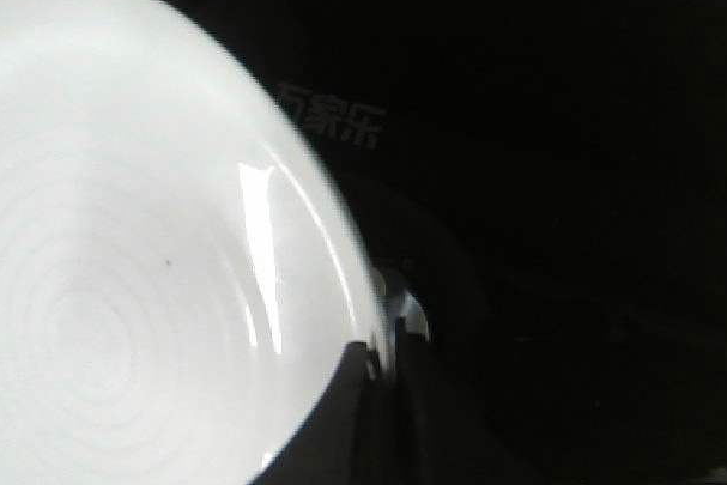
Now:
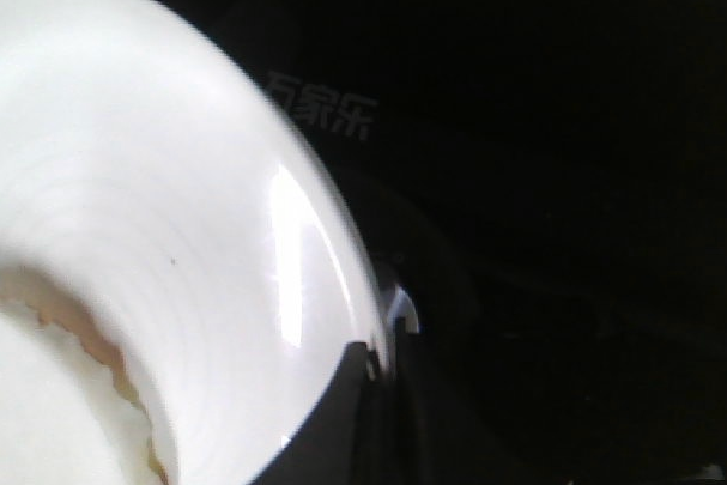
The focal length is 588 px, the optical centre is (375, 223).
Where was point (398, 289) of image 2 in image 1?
[407, 295]
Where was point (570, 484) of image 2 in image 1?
out of view
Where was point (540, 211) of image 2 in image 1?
[547, 217]
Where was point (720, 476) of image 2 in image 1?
out of view
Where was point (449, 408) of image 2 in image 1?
on the gripper
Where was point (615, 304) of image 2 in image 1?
[622, 309]
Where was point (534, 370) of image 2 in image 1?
[543, 375]
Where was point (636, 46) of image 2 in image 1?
[641, 53]
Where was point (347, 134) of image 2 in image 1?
[356, 143]
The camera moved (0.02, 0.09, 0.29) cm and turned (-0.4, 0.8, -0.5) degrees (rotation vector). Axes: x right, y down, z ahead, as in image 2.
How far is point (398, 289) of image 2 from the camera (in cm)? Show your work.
In image 1: (407, 295)
Lens distortion: small
Without the rotation = (407, 295) rotated by (0.4, -0.8, 0.5) degrees = (398, 291)
Disparity in y = 291 - 289 = 2 px, too small to triangulate
Estimated depth ~ 17.4 cm
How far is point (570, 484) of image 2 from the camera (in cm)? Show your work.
In image 1: out of view, so can't triangulate
Estimated depth ~ 17.1 cm
